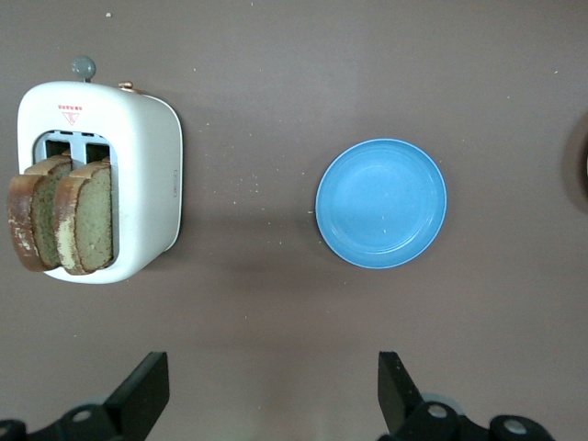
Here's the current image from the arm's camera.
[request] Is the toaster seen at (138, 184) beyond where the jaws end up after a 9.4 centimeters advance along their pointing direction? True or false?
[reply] true
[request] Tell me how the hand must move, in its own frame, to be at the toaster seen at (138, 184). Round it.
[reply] You'd move 6 inches left, 3 inches up and 9 inches forward.
